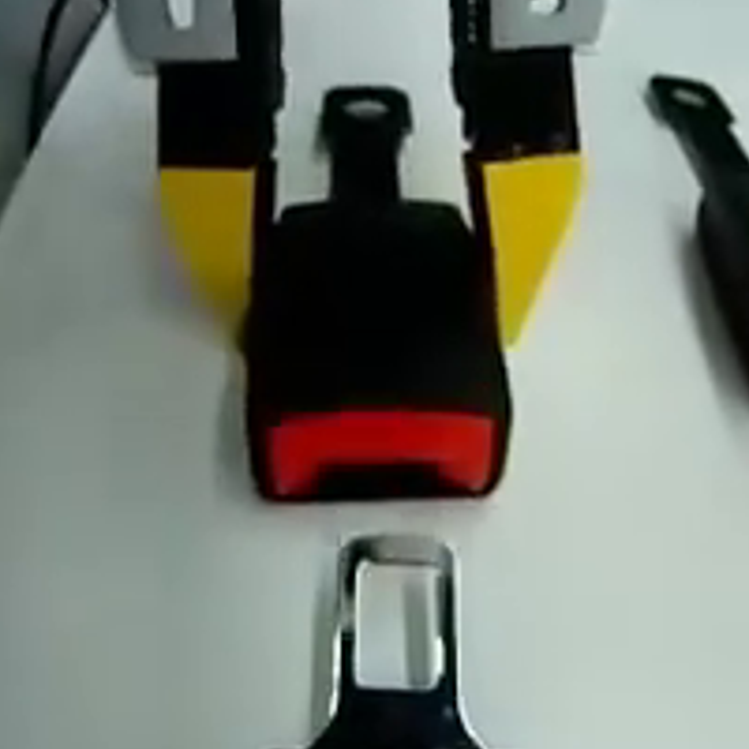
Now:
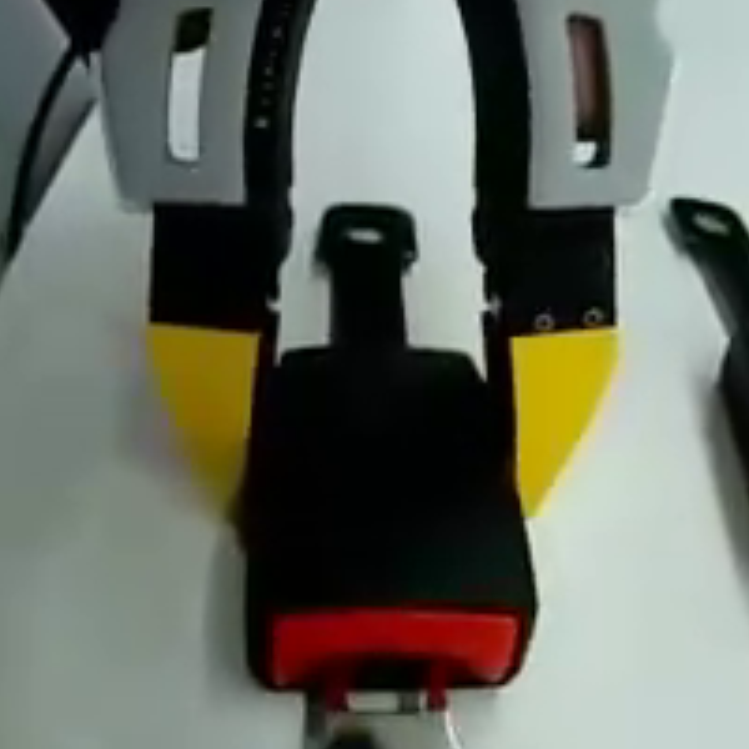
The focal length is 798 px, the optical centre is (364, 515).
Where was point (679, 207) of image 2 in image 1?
[658, 84]
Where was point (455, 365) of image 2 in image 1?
[444, 214]
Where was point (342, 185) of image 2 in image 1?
[341, 71]
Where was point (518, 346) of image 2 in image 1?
[491, 173]
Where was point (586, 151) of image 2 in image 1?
[545, 3]
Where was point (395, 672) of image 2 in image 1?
[385, 476]
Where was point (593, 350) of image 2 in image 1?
[560, 174]
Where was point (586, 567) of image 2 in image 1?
[566, 387]
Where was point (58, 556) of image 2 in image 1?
[77, 398]
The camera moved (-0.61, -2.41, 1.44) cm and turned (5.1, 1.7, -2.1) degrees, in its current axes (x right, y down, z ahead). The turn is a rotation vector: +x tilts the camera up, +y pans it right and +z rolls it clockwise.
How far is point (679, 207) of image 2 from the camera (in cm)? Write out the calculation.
In image 1: (658, 84)
Lens distortion: too large to triangulate
Estimated depth ≈ 25.2 cm
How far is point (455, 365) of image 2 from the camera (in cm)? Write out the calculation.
In image 1: (444, 214)
Lens distortion: too large to triangulate
Estimated depth ≈ 17.5 cm
